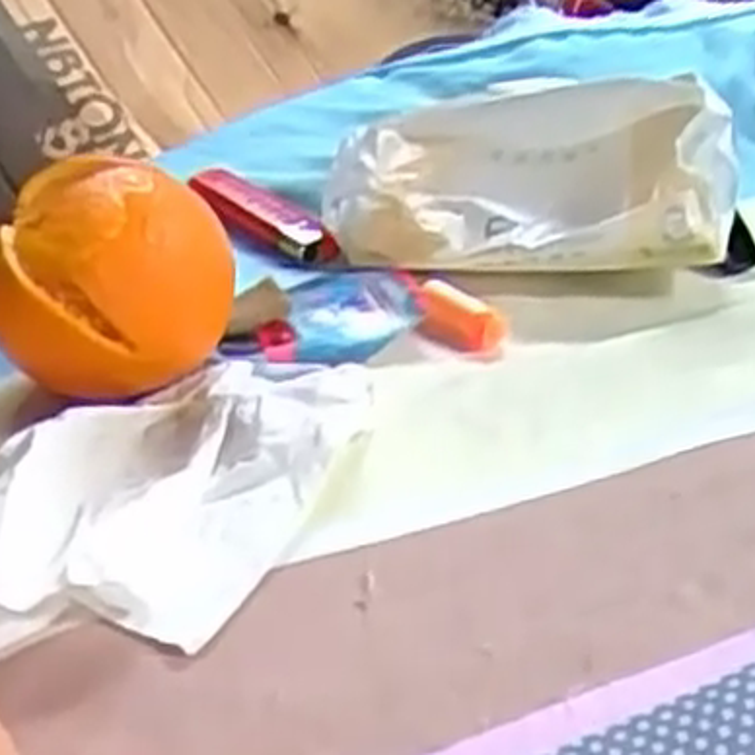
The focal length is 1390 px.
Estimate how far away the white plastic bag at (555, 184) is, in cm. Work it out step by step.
Edge pixels: (324, 187), (736, 171)
Physical size ≈ 15.8 cm
Apparent size = √((736 - 324)² + (187 - 171)²) = 412 px
Depth = focal length × physical size / apparent size = 1390 × 15.8 / 412 = 53.3 cm
